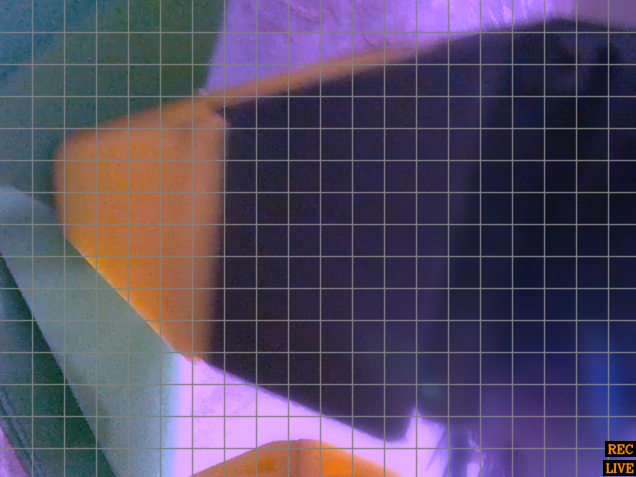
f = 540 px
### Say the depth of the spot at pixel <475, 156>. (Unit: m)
0.069 m

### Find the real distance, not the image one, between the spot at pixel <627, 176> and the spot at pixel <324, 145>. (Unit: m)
0.044 m

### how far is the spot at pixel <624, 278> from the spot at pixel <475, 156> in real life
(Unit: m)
0.026 m

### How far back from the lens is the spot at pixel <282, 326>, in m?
0.073 m

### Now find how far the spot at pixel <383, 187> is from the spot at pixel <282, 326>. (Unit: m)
0.023 m

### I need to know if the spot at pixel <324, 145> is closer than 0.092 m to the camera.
Yes

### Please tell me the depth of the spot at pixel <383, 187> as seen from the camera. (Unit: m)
0.068 m

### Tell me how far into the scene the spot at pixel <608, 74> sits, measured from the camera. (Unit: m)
0.074 m

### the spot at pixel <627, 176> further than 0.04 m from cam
Yes

